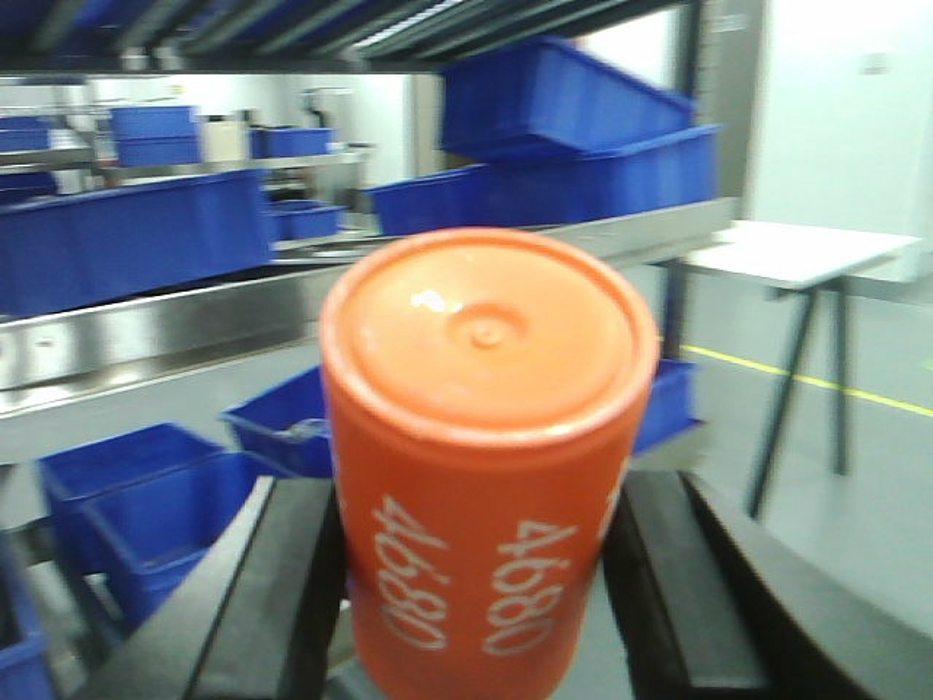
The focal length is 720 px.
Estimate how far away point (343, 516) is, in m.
0.105
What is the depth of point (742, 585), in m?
0.088
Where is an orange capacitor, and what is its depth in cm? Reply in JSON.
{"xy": [487, 439], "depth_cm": 8.0}
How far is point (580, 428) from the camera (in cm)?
8.2
